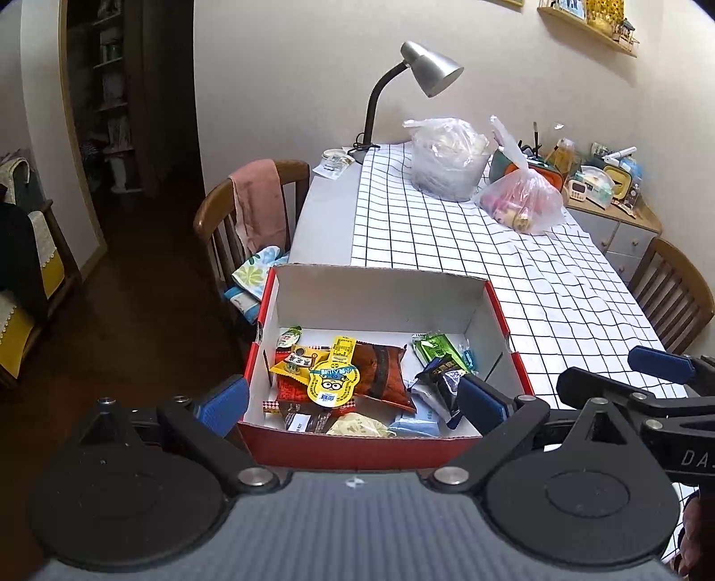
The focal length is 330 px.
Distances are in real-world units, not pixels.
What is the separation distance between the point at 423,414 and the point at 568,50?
4.356 feet

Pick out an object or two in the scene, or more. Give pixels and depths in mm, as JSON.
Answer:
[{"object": "yellow cartoon packet", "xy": [333, 380], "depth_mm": 338}, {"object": "dark red bag", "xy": [380, 371], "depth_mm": 351}, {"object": "desk lamp", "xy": [432, 69], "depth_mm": 695}, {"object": "green packet", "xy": [435, 348], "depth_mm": 425}, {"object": "red cardboard box", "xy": [380, 447], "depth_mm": 254}, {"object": "grid-patterned cloth", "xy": [491, 268], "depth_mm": 610}]

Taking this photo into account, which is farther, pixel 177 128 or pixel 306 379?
pixel 177 128

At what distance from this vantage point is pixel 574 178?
92.9 centimetres

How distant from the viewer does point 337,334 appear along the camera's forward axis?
457 millimetres

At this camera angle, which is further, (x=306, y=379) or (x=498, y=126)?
(x=498, y=126)

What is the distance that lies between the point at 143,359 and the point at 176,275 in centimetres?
55.8

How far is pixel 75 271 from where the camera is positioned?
52.57 inches

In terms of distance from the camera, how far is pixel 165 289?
4.950ft

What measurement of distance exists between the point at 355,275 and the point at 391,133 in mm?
852

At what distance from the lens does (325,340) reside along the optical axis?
447 millimetres

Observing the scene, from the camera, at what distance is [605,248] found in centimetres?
97.9

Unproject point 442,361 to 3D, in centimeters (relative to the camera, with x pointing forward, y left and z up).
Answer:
(37.4, -10.3, -7.5)

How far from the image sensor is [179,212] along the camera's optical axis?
2.076 metres

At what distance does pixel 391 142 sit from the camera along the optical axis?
1068 mm

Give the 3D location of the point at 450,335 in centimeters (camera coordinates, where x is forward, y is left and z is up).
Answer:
(47.0, -14.0, -5.6)

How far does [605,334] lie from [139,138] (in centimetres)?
289.7

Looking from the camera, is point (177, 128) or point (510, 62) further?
point (177, 128)
